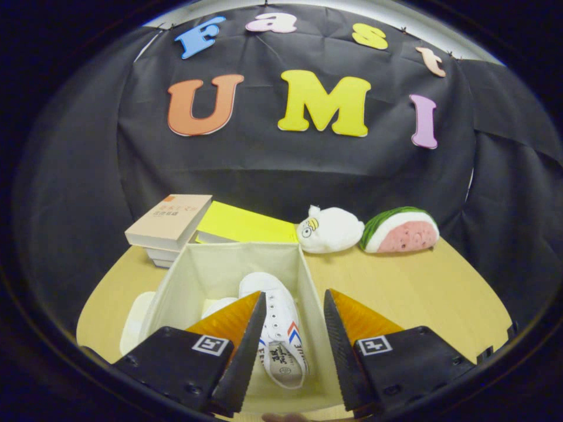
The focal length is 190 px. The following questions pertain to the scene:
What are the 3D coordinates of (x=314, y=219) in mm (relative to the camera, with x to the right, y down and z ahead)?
(89, 26, 503)

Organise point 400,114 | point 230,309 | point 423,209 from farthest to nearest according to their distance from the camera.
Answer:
point 423,209, point 400,114, point 230,309

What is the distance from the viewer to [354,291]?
0.362m

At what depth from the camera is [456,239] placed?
2.303ft

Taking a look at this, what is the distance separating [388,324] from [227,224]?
1.429ft

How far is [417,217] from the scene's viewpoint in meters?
0.450

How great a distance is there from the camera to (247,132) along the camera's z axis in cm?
62.1

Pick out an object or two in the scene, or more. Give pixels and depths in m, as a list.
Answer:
- tabletop [415,287]: 0.346 m
- open storage box [198,266]: 0.290 m

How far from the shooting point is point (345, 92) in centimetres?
54.7

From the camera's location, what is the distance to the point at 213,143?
0.630 m

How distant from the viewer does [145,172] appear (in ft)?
2.126

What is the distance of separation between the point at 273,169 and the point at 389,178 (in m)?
0.479

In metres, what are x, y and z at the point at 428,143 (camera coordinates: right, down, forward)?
(0.646, -0.358, 0.594)

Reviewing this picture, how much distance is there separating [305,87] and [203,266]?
71.1cm

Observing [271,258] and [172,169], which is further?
[172,169]

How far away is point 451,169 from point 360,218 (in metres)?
0.580

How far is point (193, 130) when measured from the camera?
0.599m
